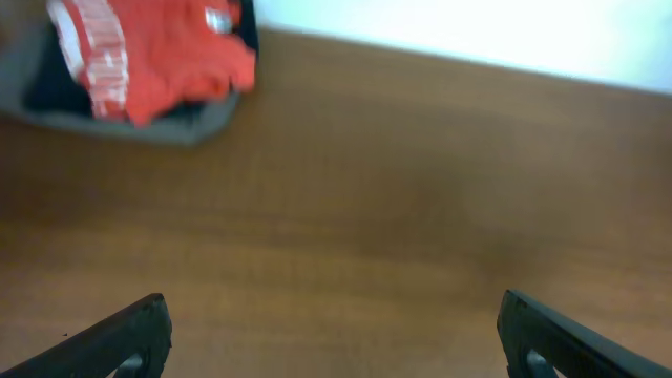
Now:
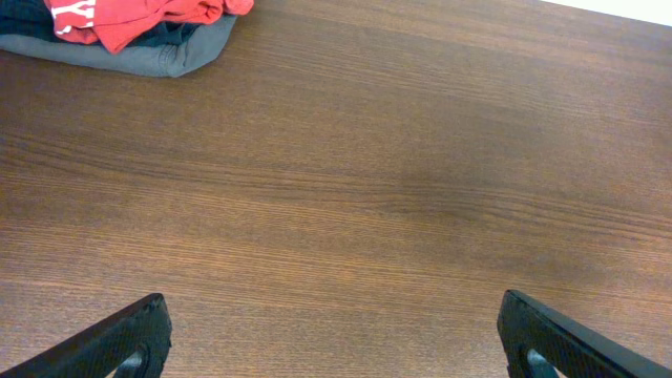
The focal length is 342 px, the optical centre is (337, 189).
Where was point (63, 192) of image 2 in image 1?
[92, 245]
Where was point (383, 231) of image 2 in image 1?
[367, 271]
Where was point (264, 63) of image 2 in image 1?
[263, 130]
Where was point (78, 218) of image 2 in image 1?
[104, 267]
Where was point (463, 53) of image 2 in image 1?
[435, 114]
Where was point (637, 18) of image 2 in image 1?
[588, 78]
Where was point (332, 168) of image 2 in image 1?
[321, 218]
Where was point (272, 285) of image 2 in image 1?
[269, 321]
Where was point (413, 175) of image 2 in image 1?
[392, 222]
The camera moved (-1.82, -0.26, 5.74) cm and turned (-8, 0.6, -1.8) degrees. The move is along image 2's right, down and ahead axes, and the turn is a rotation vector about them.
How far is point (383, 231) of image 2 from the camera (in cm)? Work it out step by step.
Same point in image 1: (367, 271)
Lens distortion: small
Without the rotation = (367, 271) rotated by (8, -0.6, 1.8) degrees = (361, 223)
Parallax in x = 361 - 383 = -22 px
Pixels from centre = 361 - 337 = 24 px
Depth = (focal length * move right - pixels from centre * move ahead) / parallax = (342 * (-1.82) - 24 * 5.74) / (-22) = (-622.44 - 137.76) / (-22) = -760.2 / (-22) = 34.6 cm
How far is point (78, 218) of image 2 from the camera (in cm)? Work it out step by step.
Same point in image 1: (104, 267)
Lens distortion: small
Without the rotation = (104, 267) rotated by (8, -0.6, 1.8) degrees = (102, 211)
Parallax in x = 102 - 78 = 24 px
Pixels from centre = 102 - 337 = -235 px
Depth = (focal length * move right - pixels from centre * move ahead) / parallax = (342 * (-1.82) - (-235) * 5.74) / 24 = (-622.44 - (-1348.9)) / 24 = 726.46 / 24 = 30.3 cm
